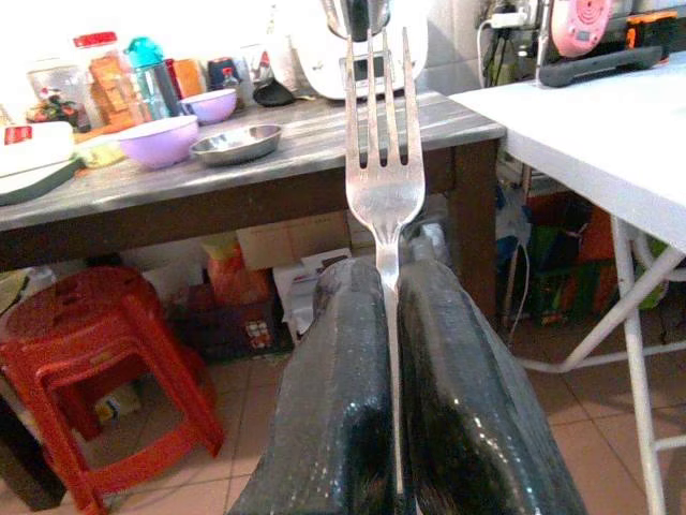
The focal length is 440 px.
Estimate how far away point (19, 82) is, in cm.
118.3
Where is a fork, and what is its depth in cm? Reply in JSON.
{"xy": [384, 193], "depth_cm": 12.2}
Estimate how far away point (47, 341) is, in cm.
82.5
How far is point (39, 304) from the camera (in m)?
0.935
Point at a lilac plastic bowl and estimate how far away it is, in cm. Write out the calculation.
Location: (158, 144)
Opposite edges: (125, 152), (198, 133)
Apparent span = √((198 - 125)² + (152 - 133)²) = 75 px
Physical span ≈ 12.2 cm
Distance from the camera = focal length × physical span / apparent span = 440 × 12.2 / 75 = 71.6 cm
